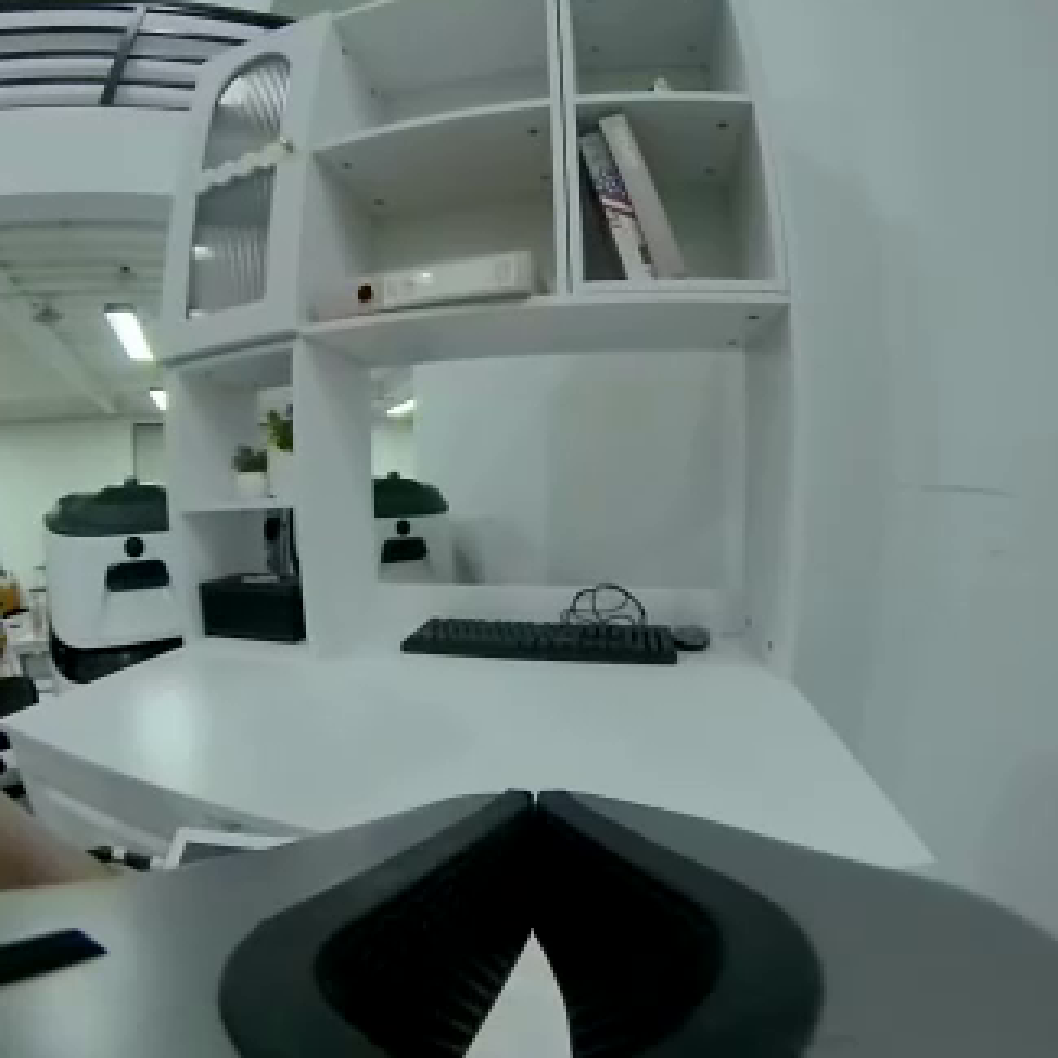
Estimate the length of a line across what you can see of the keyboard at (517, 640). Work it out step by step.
Actual span ~ 40.8 cm
Endpoints: (412, 636), (672, 646)
Apparent span = sqrt((672 - 412)**2 + (646 - 636)**2) = 260 px
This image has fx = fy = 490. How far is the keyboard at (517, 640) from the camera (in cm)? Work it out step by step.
Depth = focal length * actual span / apparent span = 490 * 40.8 / 260 = 76.9 cm
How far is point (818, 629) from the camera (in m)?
0.800
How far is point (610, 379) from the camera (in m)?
1.133
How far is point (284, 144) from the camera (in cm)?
58.6
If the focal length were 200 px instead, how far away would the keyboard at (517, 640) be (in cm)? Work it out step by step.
Depth = focal length * actual span / apparent span = 200 * 40.8 / 260 = 31.4 cm
